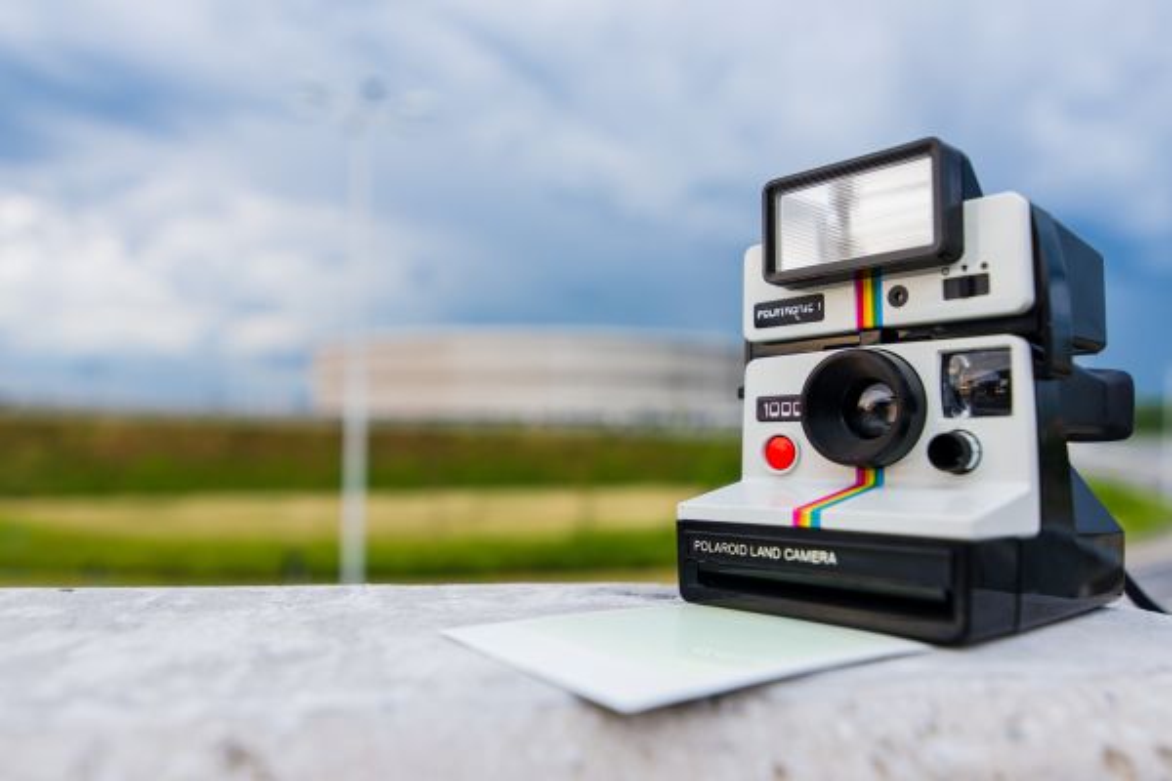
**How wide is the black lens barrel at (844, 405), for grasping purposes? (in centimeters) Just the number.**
4.2

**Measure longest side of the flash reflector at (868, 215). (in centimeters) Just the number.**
7.5

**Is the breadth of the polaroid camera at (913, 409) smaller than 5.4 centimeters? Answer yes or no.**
no

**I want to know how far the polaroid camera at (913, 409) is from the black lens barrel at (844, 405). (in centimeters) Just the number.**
3.6

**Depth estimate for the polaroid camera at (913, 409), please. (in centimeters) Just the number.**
44.9

